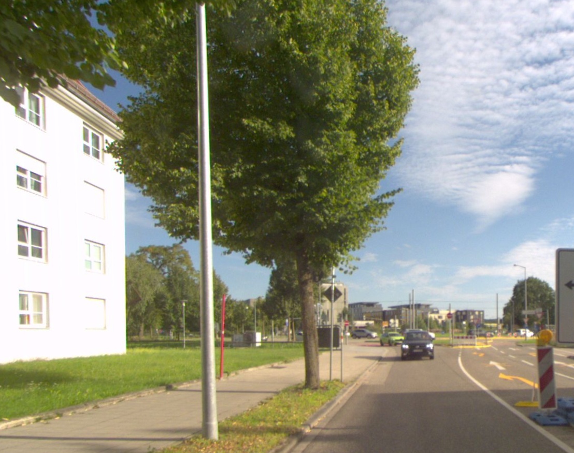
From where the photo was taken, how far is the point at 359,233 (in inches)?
433

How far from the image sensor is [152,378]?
47.0 ft

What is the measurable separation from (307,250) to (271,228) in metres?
1.24

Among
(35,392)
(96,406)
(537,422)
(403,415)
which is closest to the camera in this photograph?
(537,422)

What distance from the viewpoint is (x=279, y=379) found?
1558 centimetres

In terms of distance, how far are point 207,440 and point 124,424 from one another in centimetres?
292

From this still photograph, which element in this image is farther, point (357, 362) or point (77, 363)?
point (357, 362)

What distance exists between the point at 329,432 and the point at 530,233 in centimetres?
477

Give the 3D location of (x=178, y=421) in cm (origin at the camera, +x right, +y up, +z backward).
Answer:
(-191, -348, -867)

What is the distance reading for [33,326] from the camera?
2171 cm

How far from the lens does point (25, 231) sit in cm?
2215

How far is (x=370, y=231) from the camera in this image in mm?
12227

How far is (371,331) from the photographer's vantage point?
73.5 metres

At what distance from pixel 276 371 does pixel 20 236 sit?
1117 centimetres

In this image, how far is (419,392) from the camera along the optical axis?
1187cm

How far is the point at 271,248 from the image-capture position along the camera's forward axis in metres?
12.2

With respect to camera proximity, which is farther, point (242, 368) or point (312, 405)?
point (242, 368)

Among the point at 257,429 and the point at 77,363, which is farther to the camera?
the point at 77,363

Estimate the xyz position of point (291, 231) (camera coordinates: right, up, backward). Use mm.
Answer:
(183, -133, -10938)

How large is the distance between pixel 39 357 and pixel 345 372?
1236 centimetres

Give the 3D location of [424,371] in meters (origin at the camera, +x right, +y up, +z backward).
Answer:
(5.58, -5.77, -18.08)

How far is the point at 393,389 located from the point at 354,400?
2.06 meters

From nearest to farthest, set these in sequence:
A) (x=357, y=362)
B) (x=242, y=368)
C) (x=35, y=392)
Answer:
1. (x=35, y=392)
2. (x=242, y=368)
3. (x=357, y=362)
